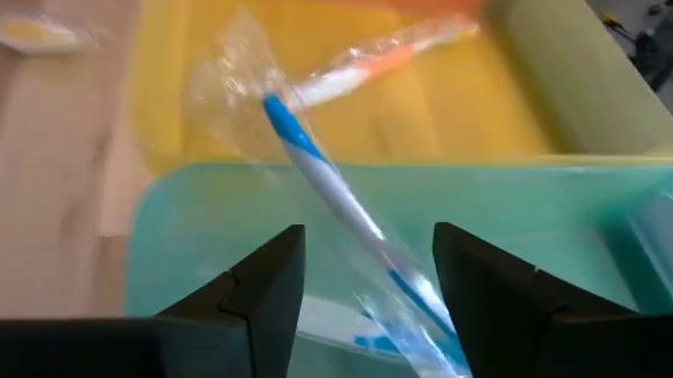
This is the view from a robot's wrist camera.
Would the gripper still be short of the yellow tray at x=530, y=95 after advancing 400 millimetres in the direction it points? no
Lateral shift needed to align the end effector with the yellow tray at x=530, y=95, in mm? right by 128 millimetres
